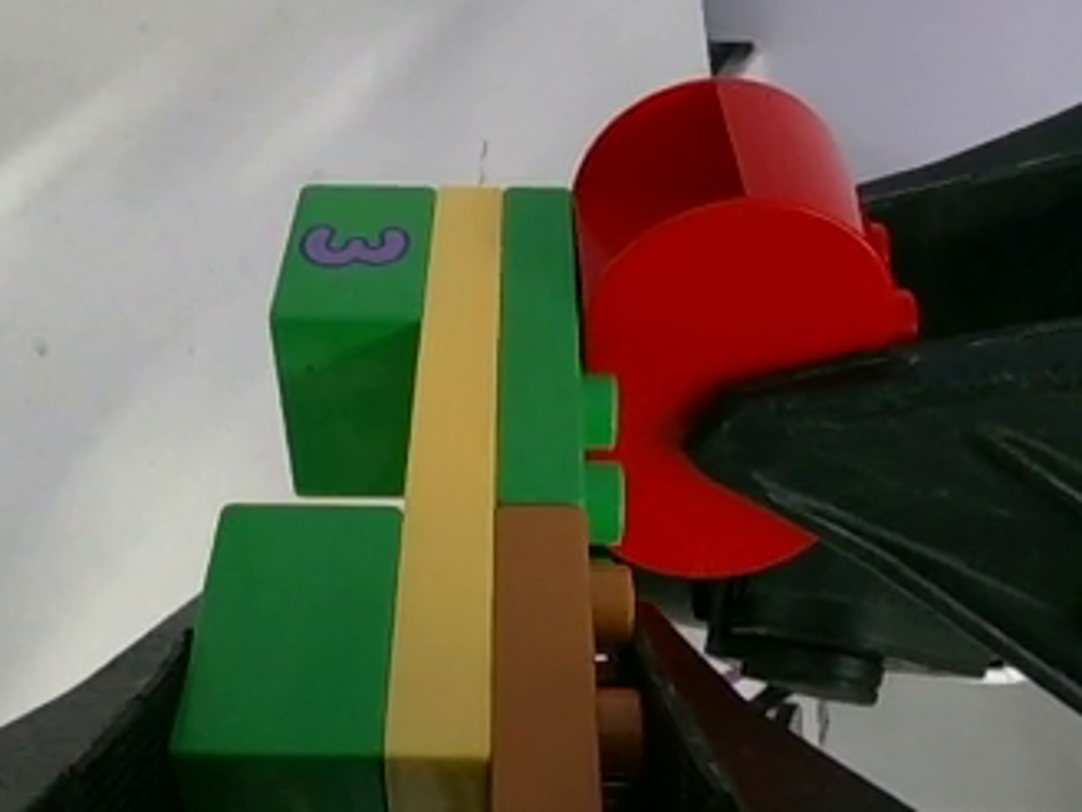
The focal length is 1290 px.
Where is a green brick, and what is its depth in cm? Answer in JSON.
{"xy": [274, 751], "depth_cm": 11.0}
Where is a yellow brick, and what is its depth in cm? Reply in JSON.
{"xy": [435, 738], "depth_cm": 11.1}
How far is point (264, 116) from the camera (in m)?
0.31
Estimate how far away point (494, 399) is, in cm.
14.3
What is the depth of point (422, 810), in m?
0.11
